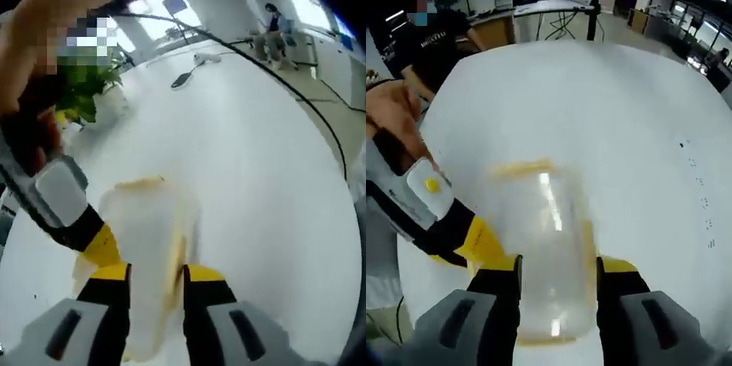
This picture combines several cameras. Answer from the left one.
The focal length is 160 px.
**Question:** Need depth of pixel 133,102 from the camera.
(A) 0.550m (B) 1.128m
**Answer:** (A) 0.550m

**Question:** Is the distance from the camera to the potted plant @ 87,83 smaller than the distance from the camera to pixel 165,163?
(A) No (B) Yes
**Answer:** (A) No

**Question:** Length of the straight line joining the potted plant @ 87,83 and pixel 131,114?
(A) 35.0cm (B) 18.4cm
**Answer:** (B) 18.4cm

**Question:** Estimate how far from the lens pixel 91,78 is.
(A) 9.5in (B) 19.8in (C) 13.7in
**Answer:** (C) 13.7in

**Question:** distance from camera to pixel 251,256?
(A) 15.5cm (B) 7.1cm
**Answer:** (A) 15.5cm

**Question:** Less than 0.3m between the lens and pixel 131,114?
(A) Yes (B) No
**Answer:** (B) No

